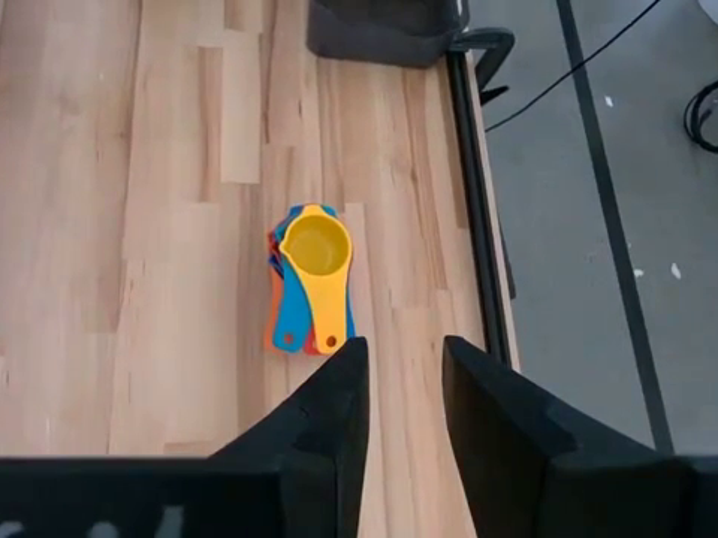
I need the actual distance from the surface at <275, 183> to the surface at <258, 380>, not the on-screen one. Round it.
22cm.

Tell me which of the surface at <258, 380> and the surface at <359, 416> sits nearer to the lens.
The surface at <359, 416>.

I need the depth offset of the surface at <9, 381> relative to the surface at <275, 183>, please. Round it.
-12cm.

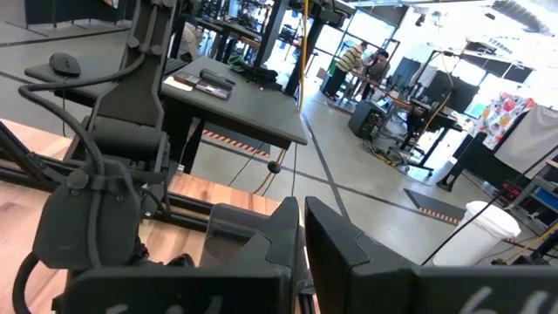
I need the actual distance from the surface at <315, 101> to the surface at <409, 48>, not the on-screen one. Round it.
201cm.

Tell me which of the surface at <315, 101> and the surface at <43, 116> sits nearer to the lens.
The surface at <43, 116>.

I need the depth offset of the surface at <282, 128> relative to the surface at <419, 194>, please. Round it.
-297cm.

